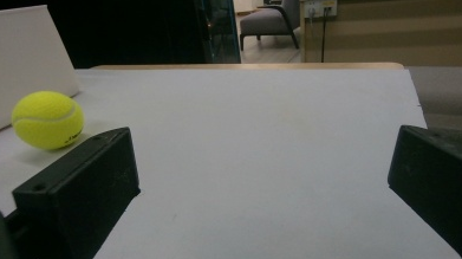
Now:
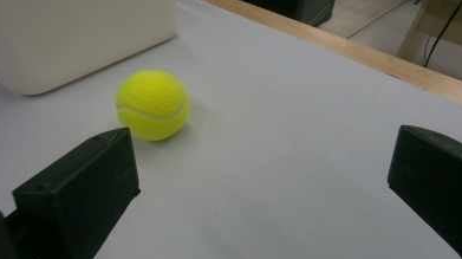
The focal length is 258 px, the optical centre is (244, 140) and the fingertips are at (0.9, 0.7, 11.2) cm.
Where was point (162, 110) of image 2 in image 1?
[53, 113]
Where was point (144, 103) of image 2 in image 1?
[35, 110]
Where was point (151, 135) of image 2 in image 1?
[49, 138]
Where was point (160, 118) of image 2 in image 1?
[53, 120]
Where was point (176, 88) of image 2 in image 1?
[65, 97]
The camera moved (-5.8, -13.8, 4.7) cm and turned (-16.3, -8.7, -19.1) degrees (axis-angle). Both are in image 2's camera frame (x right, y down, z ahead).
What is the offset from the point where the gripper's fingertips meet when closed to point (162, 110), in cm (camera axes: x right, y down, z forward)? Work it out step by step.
Match in image 1: (53, 113)
Lens distortion: small
Without the rotation = (53, 113) rotated by (16.3, 8.7, 19.1) degrees = (122, -16)
Parallax in y = -16 - 110 = -126 px
Pixels from centre = -16 - 140 = -156 px
Depth = (focal length · move down - pixels from centre · move ahead) / parallax = (258 · (-13.8) - (-156) · 4.7) / (-126) = (-3560.4 - (-733.2)) / (-126) = -2827.2 / (-126) = 22.4 cm
Right of the camera = (x - centre x) · depth / focal length = (162 - 244) · 22.4 / 258 = -7.1 cm
Down from the camera = (y - centre y) · depth / focal length = (110 - 140) · 22.4 / 258 = -2.6 cm
From the fingertips = (right, down, depth) - fingertips = (-7.1, -2.6, 22.4) - (0.9, 0.7, 11.2) = (-8.0, -3.3, 11.2) cm
Between the fingers? no
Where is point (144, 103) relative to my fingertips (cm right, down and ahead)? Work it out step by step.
Match in image 1: (35, 110)
Lens distortion: small
Without the rotation = (35, 110) rotated by (16.3, 8.7, 19.1) degrees = (107, -24)
Parallax in y = -24 - 103 = -127 px
Pixels from centre = -24 - 140 = -164 px
Depth = (focal length · move down - pixels from centre · move ahead) / parallax = (258 · (-13.8) - (-164) · 4.7) / (-127) = (-3560.4 - (-770.8)) / (-127) = -2789.6 / (-127) = 22.0 cm
Right of the camera = (x - centre x) · depth / focal length = (144 - 244) · 22.0 / 258 = -8.5 cm
Down from the camera = (y - centre y) · depth / focal length = (103 - 140) · 22.0 / 258 = -3.2 cm
From the fingertips = (right, down, depth) - fingertips = (-8.5, -3.2, 22.0) - (0.9, 0.7, 11.2) = (-9.4, -3.9, 10.8) cm
Between the fingers? no
